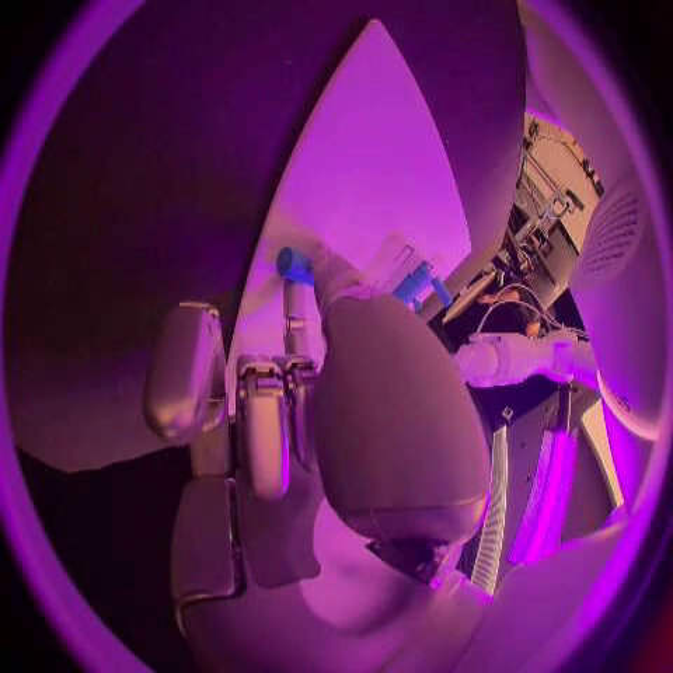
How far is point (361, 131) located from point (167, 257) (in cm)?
11.1

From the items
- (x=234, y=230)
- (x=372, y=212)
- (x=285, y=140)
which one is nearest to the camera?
(x=285, y=140)

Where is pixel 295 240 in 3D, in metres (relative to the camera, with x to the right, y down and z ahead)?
(-0.022, -0.046, 0.108)

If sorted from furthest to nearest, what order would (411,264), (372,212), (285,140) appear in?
(411,264) > (372,212) > (285,140)

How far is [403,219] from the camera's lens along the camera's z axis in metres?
0.141

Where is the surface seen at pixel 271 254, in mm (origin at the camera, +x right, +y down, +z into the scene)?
(-36, -39, 106)

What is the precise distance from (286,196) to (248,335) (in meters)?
0.101

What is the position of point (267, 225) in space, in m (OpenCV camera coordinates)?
(-0.034, -0.047, 0.091)

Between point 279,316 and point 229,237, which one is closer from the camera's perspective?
point 229,237

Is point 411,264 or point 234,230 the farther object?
point 411,264

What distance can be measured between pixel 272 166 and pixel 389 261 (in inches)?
4.74

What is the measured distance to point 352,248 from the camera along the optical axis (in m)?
0.139

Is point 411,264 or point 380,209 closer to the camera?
point 380,209

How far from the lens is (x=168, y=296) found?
8.8 cm

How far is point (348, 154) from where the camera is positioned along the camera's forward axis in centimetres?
8.0

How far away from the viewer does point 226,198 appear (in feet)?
0.234

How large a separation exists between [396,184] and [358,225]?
0.035 m

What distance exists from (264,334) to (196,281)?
7.6 cm

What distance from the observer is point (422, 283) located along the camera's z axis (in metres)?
0.183

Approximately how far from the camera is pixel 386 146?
8.4 cm

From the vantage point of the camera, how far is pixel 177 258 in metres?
0.077

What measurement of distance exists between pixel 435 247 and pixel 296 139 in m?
0.205

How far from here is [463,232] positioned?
0.219 metres
